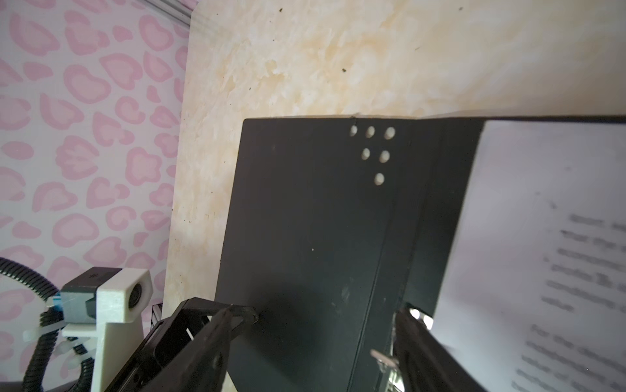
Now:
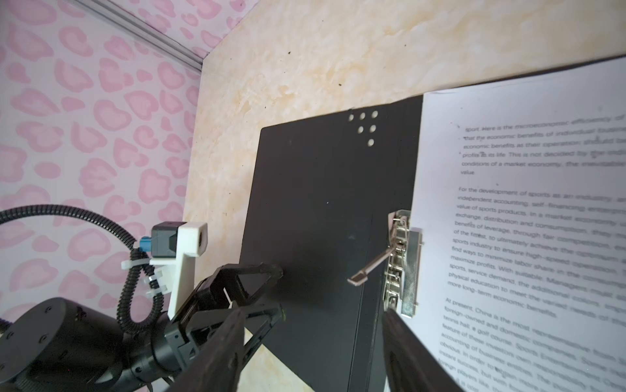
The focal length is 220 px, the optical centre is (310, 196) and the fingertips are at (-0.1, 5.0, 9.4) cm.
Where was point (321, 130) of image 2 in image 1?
[314, 141]
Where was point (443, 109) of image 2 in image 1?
[525, 161]
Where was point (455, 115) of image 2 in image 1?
[550, 181]
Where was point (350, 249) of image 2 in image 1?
[336, 326]
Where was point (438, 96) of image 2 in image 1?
[519, 131]
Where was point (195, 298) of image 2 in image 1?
[137, 361]
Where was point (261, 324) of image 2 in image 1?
out of view
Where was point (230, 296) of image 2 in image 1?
[195, 335]
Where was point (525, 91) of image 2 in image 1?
out of view
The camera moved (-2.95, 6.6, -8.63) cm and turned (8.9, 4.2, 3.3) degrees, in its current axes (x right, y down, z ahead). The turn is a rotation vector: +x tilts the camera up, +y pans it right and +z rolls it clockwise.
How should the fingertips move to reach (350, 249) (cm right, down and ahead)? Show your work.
Same point in image 1: (336, 326)
Lens distortion: small
Without the rotation = (336, 326) rotated by (-8.9, -4.2, -3.3) degrees = (331, 374)
Parallax in y = 374 - 249 = 125 px
Pixels from centre = 374 - 196 = 178 px
Depth = (focal length · move down - pixels from centre · move ahead) / parallax = (220 · 6.6 - 178 · (-8.63)) / 125 = (1452 - (-1536.14)) / 125 = 2988.14 / 125 = 23.9 cm
Right of the camera ≈ 4.3 cm
Down from the camera ≈ 5.4 cm
From the fingertips = (right, down, depth) - fingertips = (4.3, 5.4, 23.9) - (-0.1, 5.0, 9.4) = (4.4, 0.4, 14.5) cm
If I closed now, would that point be between the fingertips? no
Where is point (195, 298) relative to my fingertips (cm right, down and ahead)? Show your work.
Same point in image 1: (137, 361)
Lens distortion: small
Without the rotation = (137, 361) rotated by (-8.9, -4.2, -3.3) degrees = (92, 450)
Parallax in y = 450 - 298 = 152 px
Pixels from centre = 450 - 196 = 254 px
Depth = (focal length · move down - pixels from centre · move ahead) / parallax = (220 · 6.6 - 254 · (-8.63)) / 152 = (1452 - (-2192.02)) / 152 = 3644.02 / 152 = 24.0 cm
Right of the camera ≈ -12.7 cm
Down from the camera ≈ 10.3 cm
From the fingertips = (right, down, depth) - fingertips = (-12.7, 10.3, 24.0) - (-0.1, 5.0, 9.4) = (-12.6, 5.3, 14.6) cm
If I closed now, would that point be between the fingertips? no
